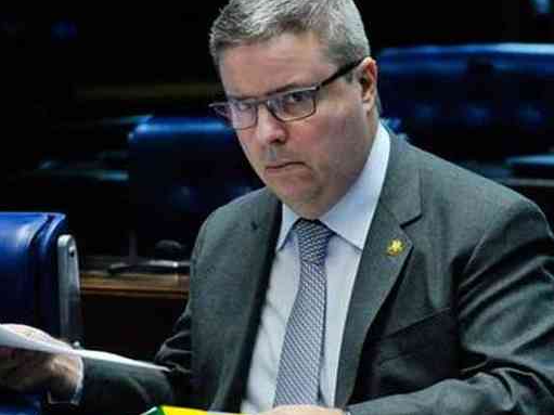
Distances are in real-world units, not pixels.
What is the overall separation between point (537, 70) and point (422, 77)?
50 cm

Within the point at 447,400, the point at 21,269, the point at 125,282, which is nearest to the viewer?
the point at 447,400

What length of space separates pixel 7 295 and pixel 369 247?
1139 mm

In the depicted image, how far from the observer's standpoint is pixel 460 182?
239 inches

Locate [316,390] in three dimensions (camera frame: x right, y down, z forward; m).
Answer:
(0.06, 0.29, 5.90)

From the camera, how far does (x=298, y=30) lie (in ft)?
19.1

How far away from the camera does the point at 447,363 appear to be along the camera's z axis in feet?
18.9

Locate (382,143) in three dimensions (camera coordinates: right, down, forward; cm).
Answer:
(17, -10, 620)

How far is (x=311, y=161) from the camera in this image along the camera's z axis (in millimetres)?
5914

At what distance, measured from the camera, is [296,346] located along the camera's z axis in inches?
236

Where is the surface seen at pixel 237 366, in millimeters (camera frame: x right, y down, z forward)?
(-63, 256, 6093)

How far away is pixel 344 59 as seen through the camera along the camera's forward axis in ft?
19.4

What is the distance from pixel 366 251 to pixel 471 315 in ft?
0.97

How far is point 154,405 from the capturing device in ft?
20.6

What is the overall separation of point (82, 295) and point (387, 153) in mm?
3622

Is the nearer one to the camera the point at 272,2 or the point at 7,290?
the point at 272,2

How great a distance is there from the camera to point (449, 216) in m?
5.94

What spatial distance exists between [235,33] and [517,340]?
0.65 m

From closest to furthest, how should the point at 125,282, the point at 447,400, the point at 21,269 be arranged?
the point at 447,400, the point at 21,269, the point at 125,282

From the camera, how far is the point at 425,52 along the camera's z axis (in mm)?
13767

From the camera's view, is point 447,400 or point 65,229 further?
point 65,229

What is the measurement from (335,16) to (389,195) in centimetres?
35

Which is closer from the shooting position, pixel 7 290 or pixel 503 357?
pixel 503 357
